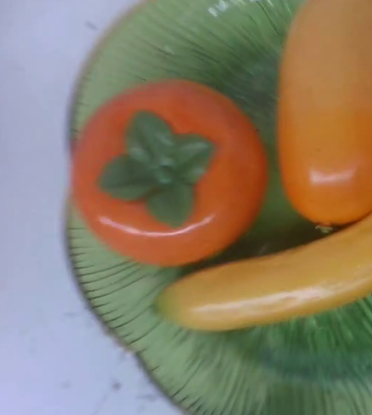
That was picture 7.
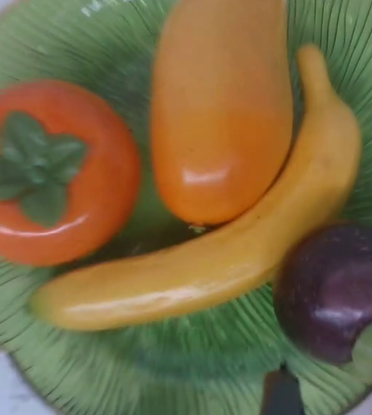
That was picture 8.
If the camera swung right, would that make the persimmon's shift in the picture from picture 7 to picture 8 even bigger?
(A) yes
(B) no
(A) yes
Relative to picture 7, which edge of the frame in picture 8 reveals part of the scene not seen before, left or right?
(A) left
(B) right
(B) right
